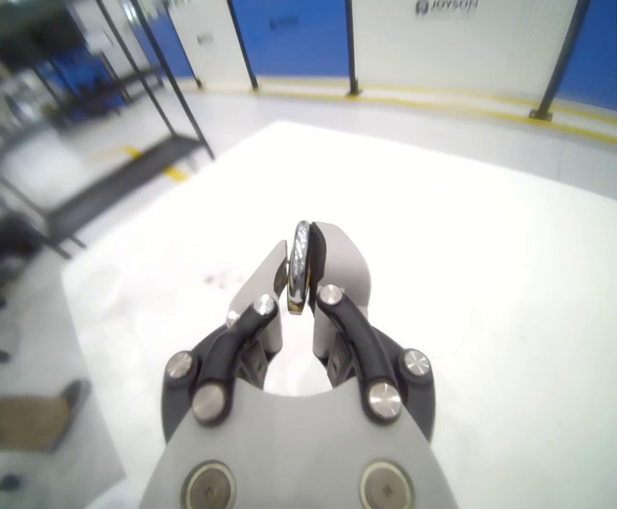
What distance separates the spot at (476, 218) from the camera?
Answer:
30.0 cm
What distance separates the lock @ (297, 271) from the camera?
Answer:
11.3 cm
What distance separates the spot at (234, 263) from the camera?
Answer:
32.4 cm
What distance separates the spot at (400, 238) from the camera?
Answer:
30.4 cm
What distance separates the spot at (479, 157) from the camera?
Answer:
126.9 cm
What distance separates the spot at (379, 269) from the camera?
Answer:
28.2 cm
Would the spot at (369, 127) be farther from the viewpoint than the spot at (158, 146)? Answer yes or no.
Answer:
yes
